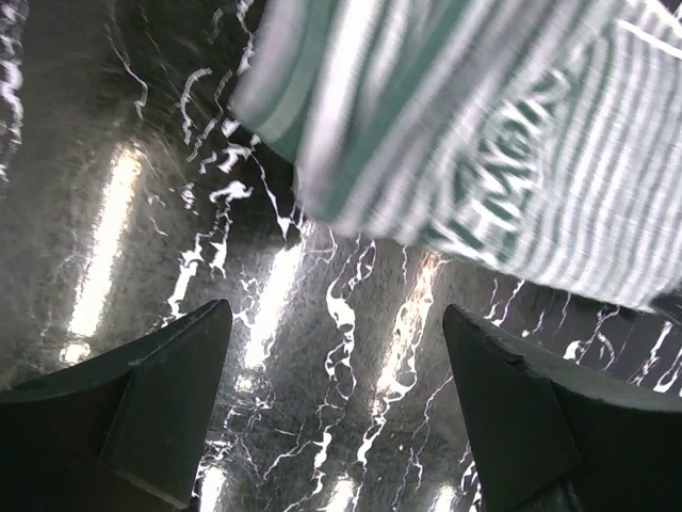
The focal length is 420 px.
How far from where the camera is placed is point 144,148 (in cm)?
21.9

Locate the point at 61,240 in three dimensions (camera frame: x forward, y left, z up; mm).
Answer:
(219, 150, 10)

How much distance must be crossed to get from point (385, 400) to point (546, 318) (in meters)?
0.146

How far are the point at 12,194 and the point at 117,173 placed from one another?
0.050 metres

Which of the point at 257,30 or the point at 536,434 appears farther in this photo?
the point at 257,30

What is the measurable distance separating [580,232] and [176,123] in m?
0.272

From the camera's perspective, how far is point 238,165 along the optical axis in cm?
23.5

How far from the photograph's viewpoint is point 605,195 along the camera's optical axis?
29.4 cm

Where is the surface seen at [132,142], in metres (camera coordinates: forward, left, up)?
(0.217, 0.110, 0.062)

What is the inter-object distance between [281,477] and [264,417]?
0.053 m

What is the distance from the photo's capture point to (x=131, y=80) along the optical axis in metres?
0.210

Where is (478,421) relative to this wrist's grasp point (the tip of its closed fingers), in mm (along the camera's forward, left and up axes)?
(-37, -39, -25)

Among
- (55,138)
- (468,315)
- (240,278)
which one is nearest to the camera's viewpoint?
(468,315)

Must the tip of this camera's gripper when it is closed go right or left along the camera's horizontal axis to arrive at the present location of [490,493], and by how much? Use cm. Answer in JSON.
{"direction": "right", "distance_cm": 3.9}

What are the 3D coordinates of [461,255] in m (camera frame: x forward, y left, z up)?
(0.268, -0.077, 0.003)

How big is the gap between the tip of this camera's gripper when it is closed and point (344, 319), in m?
0.132

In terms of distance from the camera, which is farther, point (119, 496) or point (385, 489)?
point (385, 489)

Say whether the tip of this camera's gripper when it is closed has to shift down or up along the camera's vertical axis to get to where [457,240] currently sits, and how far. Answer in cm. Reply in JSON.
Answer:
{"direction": "up", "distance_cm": 3.2}

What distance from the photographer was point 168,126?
0.220m

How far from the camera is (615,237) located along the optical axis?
30.5 cm

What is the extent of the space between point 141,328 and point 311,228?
0.116m

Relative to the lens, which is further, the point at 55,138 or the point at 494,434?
the point at 55,138

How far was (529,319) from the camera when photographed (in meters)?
0.328

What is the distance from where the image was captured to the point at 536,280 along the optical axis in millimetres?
296

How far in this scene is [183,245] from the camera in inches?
9.35

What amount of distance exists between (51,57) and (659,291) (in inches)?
17.33

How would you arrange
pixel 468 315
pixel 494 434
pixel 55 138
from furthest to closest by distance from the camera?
pixel 55 138 > pixel 468 315 > pixel 494 434
